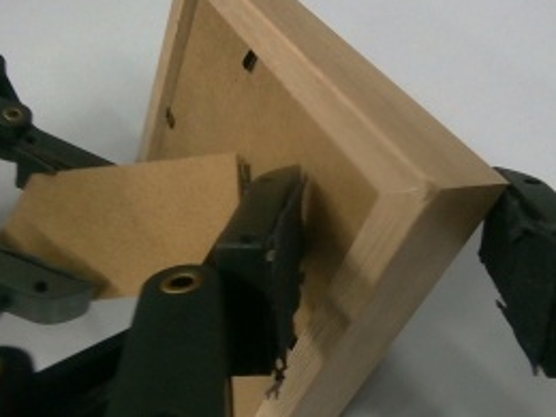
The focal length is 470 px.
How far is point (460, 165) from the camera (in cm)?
8.3
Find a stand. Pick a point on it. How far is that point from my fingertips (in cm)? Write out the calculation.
Where the fingertips would meet: at (384, 219), depth ≈ 11.2 cm
Stand: at (131, 217), depth ≈ 13.1 cm
Ahead = object depth − fingertip depth = 13.1 − 11.2 = 1.9 cm
Right of the fingertips ≈ -7.0 cm
Down from the fingertips ≈ 0.1 cm
Straight-line distance = √(ahead² + right² + down²) = √(1.9² + (-7.0)² + 0.1²) = 7.3 cm
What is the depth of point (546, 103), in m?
0.216
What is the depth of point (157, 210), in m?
0.130
